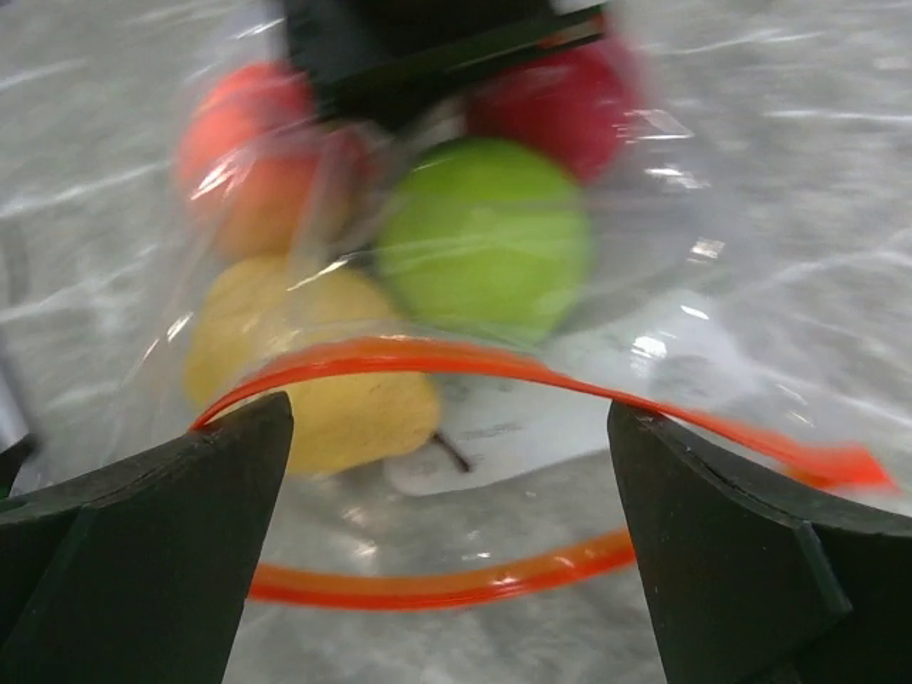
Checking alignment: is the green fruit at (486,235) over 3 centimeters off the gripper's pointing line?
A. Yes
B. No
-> B.
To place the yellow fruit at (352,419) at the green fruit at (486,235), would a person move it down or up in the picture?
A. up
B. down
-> A.
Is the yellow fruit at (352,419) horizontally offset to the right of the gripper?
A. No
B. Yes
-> A.
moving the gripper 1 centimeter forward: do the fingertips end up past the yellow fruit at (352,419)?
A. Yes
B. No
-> B.
